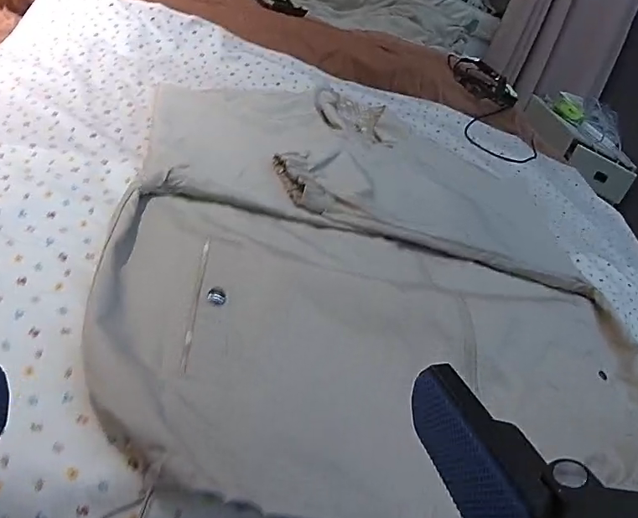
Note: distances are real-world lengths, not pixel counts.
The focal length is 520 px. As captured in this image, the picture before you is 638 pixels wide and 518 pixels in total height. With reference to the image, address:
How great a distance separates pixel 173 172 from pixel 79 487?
0.331m

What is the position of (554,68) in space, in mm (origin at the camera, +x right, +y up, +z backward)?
(981, 721, -1839)

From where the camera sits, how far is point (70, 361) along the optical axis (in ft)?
1.014

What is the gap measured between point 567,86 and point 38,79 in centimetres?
198.8

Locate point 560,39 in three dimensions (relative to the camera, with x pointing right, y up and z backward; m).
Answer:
(0.995, 0.814, -1.766)

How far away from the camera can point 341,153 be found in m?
0.689

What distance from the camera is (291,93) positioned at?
2.626 feet

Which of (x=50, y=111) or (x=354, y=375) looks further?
(x=50, y=111)

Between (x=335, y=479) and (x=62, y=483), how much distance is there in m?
0.157

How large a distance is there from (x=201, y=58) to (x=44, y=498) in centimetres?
76.1

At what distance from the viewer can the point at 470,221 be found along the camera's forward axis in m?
0.665

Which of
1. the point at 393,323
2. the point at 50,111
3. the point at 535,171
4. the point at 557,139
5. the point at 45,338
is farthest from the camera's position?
the point at 557,139

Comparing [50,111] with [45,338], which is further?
[50,111]

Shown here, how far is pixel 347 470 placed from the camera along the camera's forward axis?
11.62 inches

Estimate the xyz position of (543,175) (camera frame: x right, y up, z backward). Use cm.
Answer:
(47.2, 16.0, -99.9)

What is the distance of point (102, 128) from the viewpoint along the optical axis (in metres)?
0.555

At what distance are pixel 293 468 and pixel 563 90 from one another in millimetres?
2089

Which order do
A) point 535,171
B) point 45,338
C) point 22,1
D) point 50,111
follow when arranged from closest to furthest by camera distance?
point 45,338, point 50,111, point 22,1, point 535,171

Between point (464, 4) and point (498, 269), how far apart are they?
1596 millimetres

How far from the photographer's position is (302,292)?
0.427 meters

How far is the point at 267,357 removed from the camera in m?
0.356

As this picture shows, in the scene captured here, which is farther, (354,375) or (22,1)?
(22,1)

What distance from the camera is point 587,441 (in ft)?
1.322
